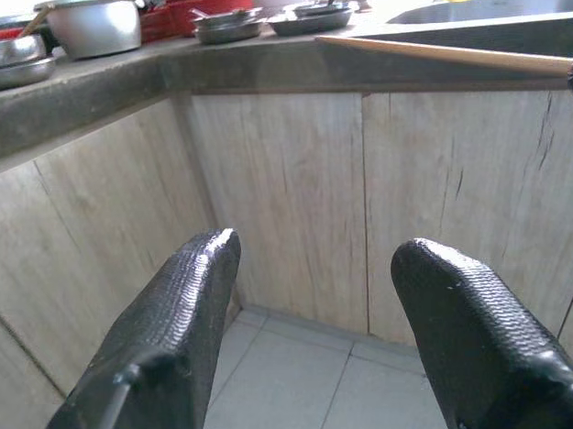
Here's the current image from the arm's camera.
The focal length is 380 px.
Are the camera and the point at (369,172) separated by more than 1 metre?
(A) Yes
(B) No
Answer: (B)
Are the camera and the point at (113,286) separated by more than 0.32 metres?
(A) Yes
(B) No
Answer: (A)
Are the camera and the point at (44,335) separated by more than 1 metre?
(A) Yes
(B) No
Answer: (B)
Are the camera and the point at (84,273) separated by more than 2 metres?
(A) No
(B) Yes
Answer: (A)
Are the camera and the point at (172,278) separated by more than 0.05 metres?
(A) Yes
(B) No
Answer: (A)
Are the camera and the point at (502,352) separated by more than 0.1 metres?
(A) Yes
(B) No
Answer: (B)
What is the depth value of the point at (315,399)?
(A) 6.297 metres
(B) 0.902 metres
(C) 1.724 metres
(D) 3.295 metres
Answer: (B)
